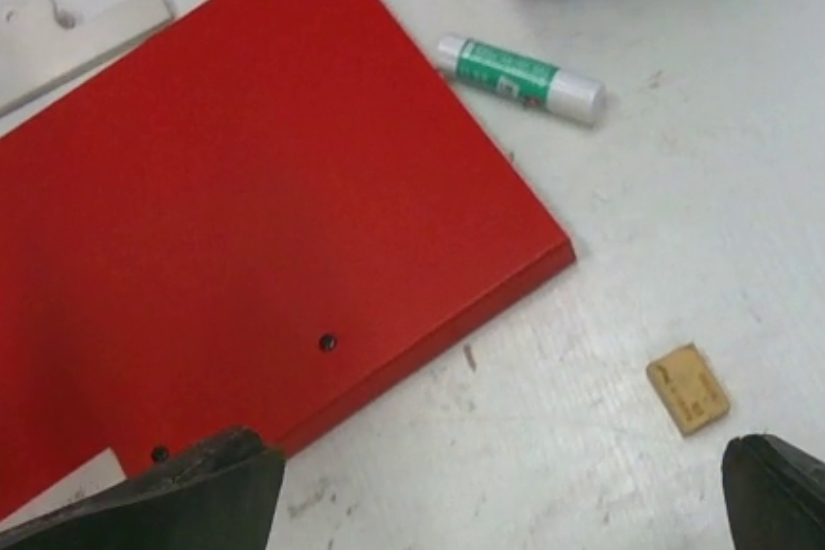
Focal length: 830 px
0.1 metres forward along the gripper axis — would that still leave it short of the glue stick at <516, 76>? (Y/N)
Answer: Y
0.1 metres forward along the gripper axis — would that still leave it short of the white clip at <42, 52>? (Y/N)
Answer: Y
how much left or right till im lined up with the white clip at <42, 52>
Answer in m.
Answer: 0.248 metres left.
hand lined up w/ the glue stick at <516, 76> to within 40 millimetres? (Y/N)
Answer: N
